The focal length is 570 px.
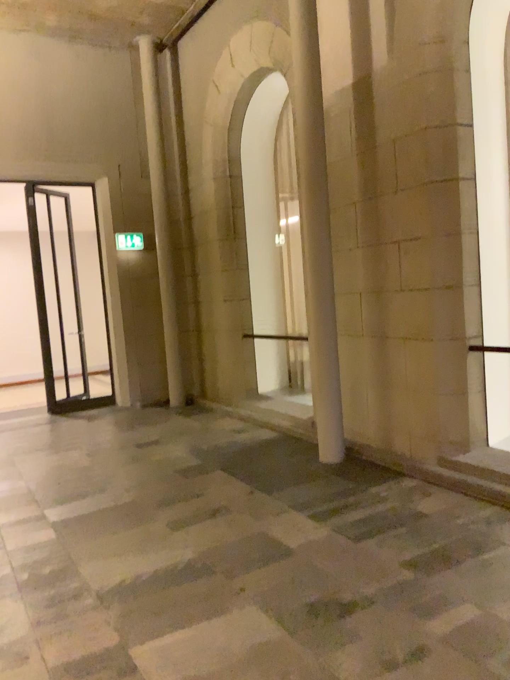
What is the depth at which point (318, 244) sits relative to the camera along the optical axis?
15.0ft

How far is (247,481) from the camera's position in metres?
4.40

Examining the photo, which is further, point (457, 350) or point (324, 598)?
point (457, 350)

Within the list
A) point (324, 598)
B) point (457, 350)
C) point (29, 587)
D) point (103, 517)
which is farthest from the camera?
point (457, 350)

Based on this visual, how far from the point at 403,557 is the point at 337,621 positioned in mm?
693

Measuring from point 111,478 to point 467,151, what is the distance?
12.5 feet

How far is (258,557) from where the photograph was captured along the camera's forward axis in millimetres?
3117

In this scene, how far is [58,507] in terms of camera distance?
4.11 m

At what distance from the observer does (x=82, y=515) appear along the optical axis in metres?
3.92

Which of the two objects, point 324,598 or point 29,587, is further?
point 29,587

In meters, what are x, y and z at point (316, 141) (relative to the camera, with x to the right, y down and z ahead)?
(0.50, -1.54, 4.54)

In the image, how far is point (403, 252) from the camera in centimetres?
445

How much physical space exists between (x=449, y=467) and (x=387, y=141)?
255 centimetres

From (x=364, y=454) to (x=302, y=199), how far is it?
226 centimetres

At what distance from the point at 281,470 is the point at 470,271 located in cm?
213

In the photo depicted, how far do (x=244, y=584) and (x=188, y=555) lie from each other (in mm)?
493

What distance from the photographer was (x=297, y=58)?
14.6ft

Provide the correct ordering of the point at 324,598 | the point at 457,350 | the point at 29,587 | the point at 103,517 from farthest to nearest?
the point at 457,350, the point at 103,517, the point at 29,587, the point at 324,598

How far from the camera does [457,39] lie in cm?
403

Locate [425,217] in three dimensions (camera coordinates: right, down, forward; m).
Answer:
(1.28, -0.86, 4.23)

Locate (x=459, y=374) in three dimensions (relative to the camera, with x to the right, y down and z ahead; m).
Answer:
(1.54, 0.32, 4.25)

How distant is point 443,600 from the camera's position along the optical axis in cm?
257

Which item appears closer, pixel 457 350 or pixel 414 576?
pixel 414 576
